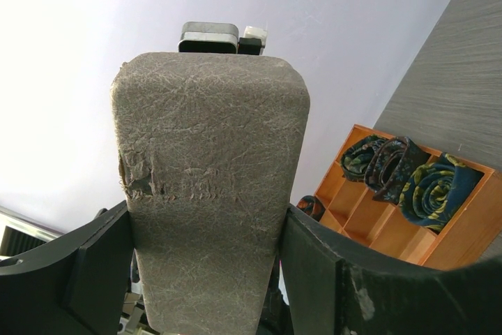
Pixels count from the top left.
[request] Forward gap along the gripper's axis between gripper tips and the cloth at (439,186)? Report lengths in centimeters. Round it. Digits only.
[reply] 14
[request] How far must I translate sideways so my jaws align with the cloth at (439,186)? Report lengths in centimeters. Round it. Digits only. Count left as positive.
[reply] -28
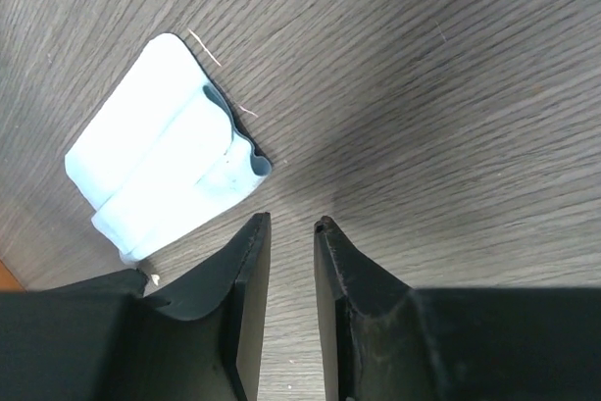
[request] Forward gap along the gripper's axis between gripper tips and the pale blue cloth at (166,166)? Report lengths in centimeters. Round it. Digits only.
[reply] 4
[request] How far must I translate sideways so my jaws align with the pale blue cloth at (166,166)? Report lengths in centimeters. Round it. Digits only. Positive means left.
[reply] +6
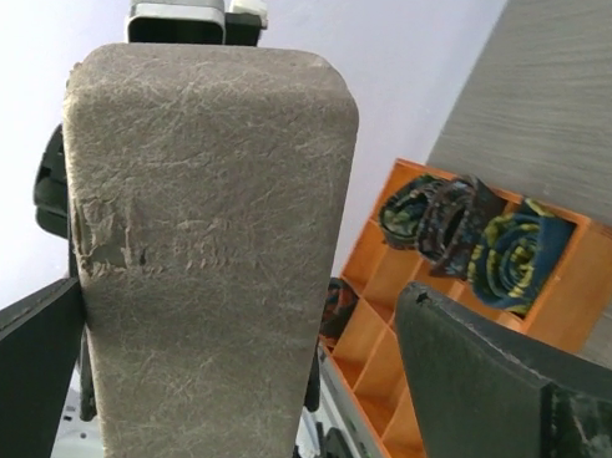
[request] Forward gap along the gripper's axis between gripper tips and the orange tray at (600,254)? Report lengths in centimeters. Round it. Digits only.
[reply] 15
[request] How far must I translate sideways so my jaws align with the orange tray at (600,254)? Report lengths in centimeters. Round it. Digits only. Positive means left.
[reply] -25
